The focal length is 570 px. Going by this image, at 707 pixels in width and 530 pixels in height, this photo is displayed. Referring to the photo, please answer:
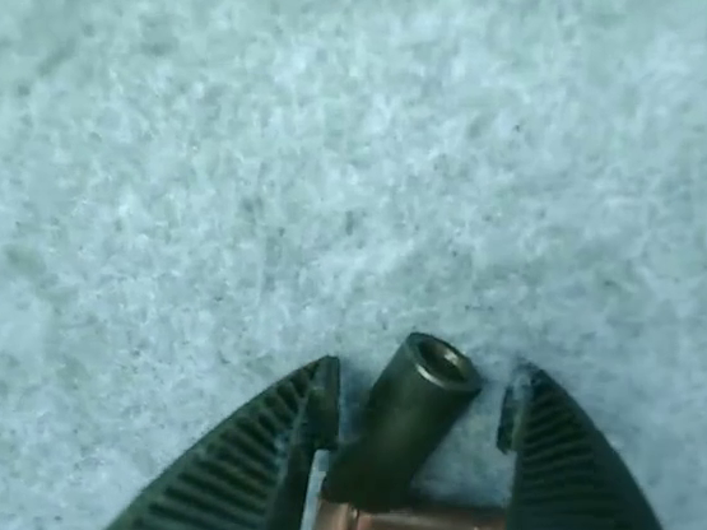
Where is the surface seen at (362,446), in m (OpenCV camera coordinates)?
(0.002, 0.037, 0.117)

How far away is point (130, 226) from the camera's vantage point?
127 mm

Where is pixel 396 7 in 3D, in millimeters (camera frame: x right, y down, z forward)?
(8, -46, 103)

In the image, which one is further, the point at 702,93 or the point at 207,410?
the point at 207,410

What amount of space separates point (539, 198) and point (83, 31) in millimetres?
95

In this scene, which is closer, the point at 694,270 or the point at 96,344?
the point at 694,270

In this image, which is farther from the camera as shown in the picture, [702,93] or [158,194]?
[158,194]

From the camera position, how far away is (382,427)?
11.3cm

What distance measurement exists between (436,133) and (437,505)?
8.0 centimetres

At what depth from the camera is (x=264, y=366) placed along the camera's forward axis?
130 millimetres

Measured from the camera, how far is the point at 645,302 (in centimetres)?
10.8

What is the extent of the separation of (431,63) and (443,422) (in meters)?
0.068

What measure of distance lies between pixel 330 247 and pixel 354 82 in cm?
3.3

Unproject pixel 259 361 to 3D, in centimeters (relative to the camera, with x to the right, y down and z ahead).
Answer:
(-2.1, 2.2, 13.0)

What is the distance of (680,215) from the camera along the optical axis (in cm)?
10.2

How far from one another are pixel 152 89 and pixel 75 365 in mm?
68

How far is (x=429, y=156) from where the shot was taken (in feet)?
0.357

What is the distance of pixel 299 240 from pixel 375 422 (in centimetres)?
4.0

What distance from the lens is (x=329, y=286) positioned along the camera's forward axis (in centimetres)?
12.1

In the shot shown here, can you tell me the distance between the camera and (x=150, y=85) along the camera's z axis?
0.383ft

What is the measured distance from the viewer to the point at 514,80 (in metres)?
0.102
